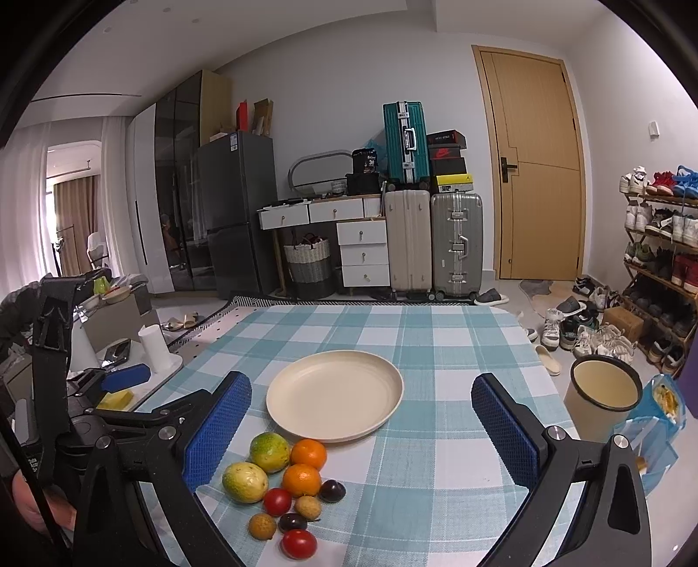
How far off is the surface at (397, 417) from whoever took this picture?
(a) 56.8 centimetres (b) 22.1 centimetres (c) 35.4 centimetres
(c)
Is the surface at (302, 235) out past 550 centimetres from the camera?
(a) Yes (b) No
(b)
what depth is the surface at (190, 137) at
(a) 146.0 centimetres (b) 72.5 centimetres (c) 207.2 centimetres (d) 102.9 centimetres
(c)
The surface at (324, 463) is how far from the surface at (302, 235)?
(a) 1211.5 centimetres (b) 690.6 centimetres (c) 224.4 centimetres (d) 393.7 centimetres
(c)
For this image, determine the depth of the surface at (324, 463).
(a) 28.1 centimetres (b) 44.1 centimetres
(a)
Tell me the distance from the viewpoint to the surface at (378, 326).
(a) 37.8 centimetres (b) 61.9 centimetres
(b)
